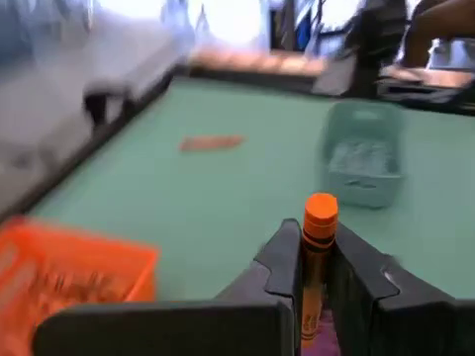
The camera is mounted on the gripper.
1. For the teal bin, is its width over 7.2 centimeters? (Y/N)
Y
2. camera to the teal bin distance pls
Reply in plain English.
Close to 46.4 centimeters.
